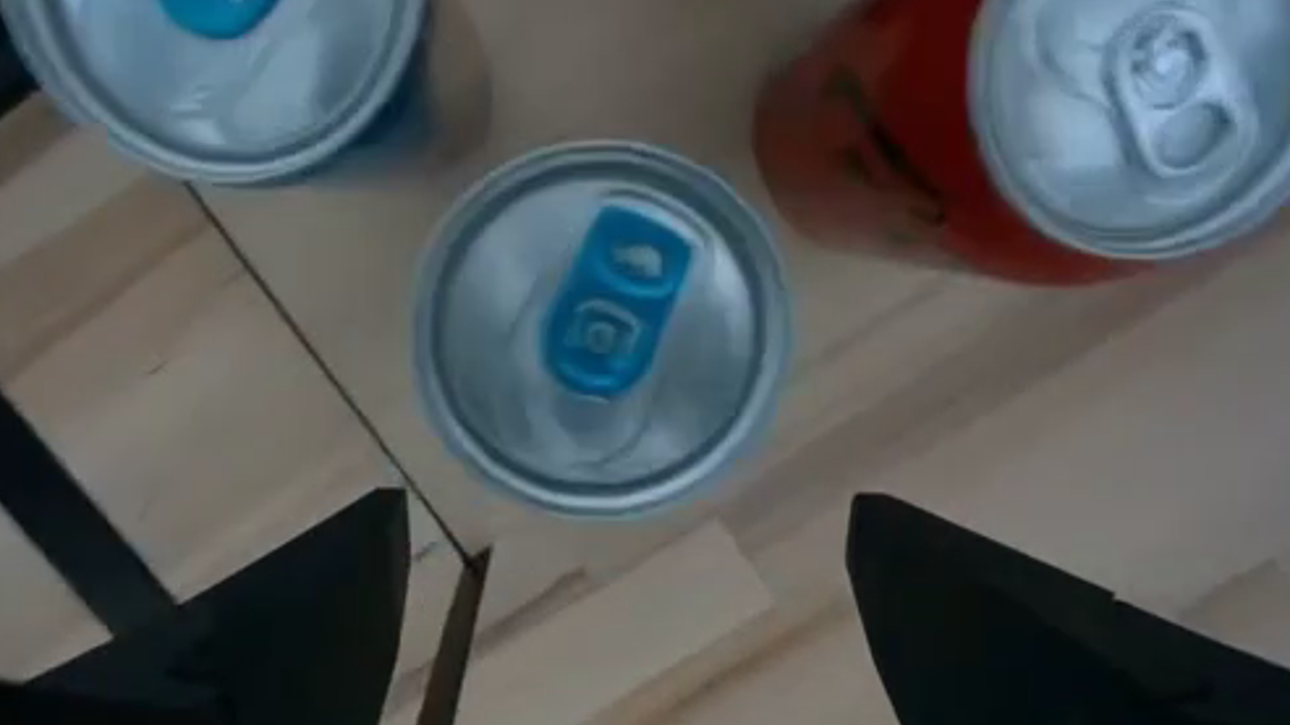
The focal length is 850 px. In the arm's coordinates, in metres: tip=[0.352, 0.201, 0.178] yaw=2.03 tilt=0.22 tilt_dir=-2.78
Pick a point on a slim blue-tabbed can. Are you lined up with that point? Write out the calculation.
Slim blue-tabbed can: pixel (603, 328)
Going straight down, the gripper lands at: (593, 378)
Offset right in the image ≈ -0.006 m
Offset up in the image ≈ 0.028 m
Image right, in the arm's axes = (cos(yaw), sin(yaw)) = (cos(2.03), sin(2.03)) = (-0.443, 0.896)
Image up, in the arm's axes = (-sin(yaw), cos(yaw)) = (-0.896, -0.443)
Move = offset right · image right + offset up · image up = -0.006 · (-0.443, 0.896) + 0.028 · (-0.896, -0.443) = (-0.022, -0.018) m
New position = tip + move = (0.352, 0.201) + (-0.022, -0.018) = (0.330, 0.183) m
Distance to move = √((-0.022)² + (-0.018)²) = 0.028 m
Lined up (within 0.02 m)? 0.028 ≥ 0.02, so no
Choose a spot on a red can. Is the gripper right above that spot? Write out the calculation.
Red can: pixel (1092, 95)
Going straight down, the gripper lands at: (593, 378)
Offset right in the image ≈ 0.062 m
Offset up in the image ≈ 0.060 m
Image right, in the arm's axes = (cos(yaw), sin(yaw)) = (cos(2.03), sin(2.03)) = (-0.443, 0.896)
Image up, in the arm's axes = (-sin(yaw), cos(yaw)) = (-0.896, -0.443)
Move = offset right · image right + offset up · image up = 0.062 · (-0.443, 0.896) + 0.060 · (-0.896, -0.443) = (-0.081, 0.029) m
New position = tip + move = (0.352, 0.201) + (-0.081, 0.029) = (0.271, 0.230) m
Distance to move = √((-0.081)² + 0.029²) = 0.086 m
Lined up (within 0.02 m)? 0.086 ≥ 0.02, so no
